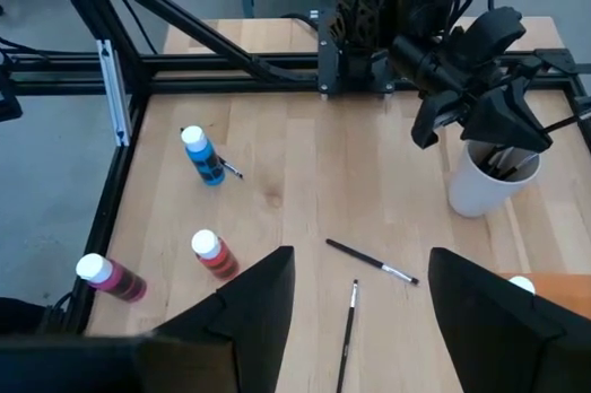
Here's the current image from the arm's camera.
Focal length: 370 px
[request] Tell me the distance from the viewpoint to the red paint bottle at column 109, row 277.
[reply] 391 mm
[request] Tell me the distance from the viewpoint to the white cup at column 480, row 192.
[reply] 443 mm
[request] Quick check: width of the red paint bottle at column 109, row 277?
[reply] 33 mm
